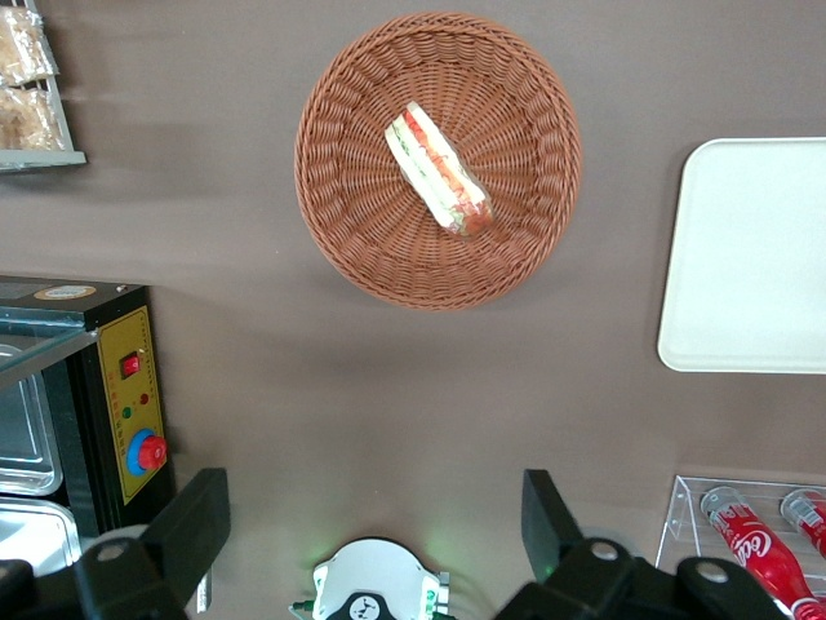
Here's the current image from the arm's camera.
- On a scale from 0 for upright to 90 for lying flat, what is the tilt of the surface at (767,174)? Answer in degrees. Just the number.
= 90
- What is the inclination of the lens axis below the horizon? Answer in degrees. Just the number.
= 72
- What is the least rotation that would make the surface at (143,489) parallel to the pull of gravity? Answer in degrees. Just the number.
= 1
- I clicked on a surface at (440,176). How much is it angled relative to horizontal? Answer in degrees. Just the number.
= 41
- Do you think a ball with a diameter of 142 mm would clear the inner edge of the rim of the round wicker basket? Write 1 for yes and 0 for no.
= 1
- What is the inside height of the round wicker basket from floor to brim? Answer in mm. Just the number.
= 43
